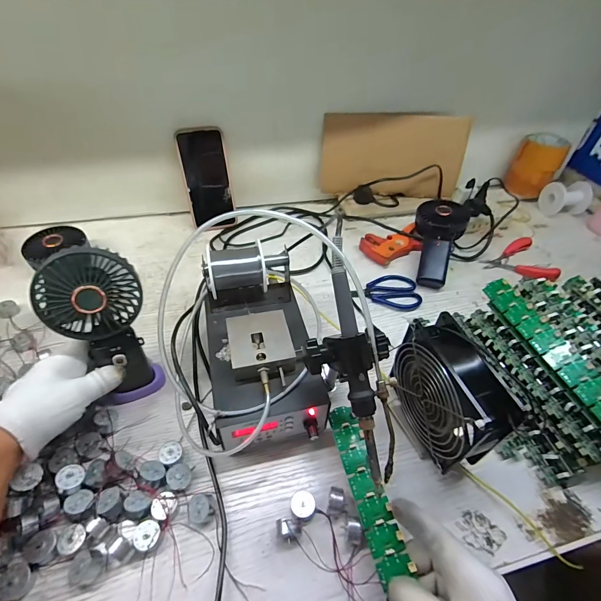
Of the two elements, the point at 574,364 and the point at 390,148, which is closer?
the point at 574,364

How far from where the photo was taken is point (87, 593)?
287mm

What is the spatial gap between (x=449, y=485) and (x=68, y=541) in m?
0.359

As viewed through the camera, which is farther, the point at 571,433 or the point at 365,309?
the point at 571,433

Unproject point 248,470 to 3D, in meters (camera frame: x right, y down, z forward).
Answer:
(-0.054, 0.178, 0.360)

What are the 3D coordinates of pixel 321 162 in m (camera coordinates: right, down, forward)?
(0.039, -0.260, 0.651)

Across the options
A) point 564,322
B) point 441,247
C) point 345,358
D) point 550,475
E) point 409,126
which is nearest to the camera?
point 345,358

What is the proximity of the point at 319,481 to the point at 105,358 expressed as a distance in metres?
0.258

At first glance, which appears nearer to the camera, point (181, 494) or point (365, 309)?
point (365, 309)

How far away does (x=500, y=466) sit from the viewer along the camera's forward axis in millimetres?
372

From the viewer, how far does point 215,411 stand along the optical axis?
318mm

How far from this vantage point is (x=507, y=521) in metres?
0.335

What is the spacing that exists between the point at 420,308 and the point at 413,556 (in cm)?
33.1

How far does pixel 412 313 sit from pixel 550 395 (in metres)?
0.196

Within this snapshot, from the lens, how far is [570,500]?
35.1 cm

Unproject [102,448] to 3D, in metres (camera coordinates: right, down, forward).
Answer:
(-0.208, 0.155, 0.361)

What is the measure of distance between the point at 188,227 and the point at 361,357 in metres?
0.478

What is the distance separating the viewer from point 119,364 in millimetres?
360

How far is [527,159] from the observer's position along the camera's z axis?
0.712 m

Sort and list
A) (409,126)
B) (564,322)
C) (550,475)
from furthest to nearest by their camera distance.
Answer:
(409,126)
(564,322)
(550,475)

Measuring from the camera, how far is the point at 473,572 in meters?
0.256

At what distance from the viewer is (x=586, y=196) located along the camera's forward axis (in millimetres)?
708

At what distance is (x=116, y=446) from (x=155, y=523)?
0.099 meters
